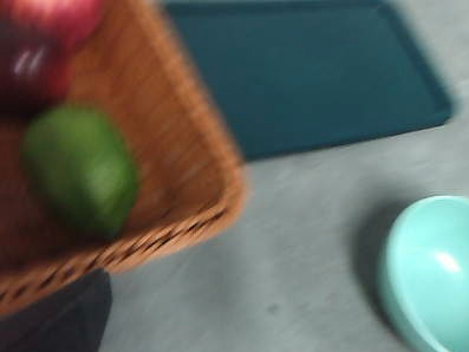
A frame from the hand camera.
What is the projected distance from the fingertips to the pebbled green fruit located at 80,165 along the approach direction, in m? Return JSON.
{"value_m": 0.167}

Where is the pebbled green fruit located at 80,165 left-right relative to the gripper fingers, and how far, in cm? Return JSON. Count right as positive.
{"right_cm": -12.7}

